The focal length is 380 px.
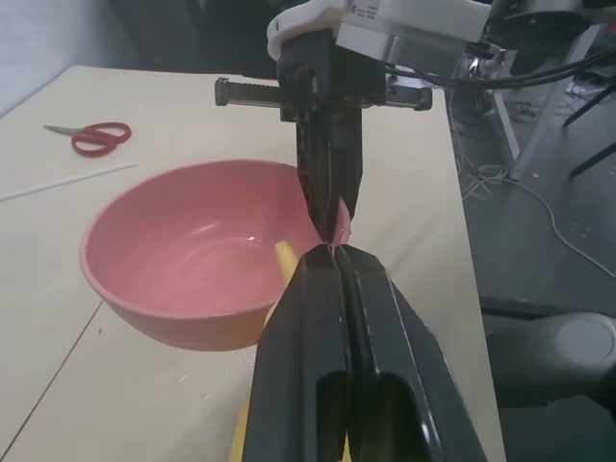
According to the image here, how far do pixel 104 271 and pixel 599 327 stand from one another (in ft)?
1.567

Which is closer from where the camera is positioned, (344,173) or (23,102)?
(344,173)

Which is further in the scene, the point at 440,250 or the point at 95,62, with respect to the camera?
the point at 95,62

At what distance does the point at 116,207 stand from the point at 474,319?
1.121 feet

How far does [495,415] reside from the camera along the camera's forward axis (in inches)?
12.62

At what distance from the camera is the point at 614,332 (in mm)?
394

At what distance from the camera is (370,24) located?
0.396 feet

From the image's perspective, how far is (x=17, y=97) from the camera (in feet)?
2.187

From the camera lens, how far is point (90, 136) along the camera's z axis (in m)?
0.585

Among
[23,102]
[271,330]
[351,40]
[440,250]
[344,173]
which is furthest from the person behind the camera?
[23,102]

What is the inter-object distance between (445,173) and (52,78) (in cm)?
75.6

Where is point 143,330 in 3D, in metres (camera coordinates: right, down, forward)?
(-0.065, 0.040, 0.151)

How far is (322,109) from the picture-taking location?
17.2 cm

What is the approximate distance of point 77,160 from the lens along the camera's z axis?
1.826 feet

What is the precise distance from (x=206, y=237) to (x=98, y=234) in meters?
0.062

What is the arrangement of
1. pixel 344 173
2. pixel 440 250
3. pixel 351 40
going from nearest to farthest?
pixel 351 40 → pixel 344 173 → pixel 440 250

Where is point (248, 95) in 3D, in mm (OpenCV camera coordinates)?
(-32, -75, 208)

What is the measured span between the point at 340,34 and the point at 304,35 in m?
0.032

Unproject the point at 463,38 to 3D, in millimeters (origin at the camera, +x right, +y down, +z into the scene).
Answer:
(48, -60, 117)

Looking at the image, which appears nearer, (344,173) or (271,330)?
(271,330)

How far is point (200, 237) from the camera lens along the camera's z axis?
0.227 m

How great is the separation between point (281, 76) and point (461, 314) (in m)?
0.304

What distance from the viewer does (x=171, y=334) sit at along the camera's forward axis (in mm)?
141
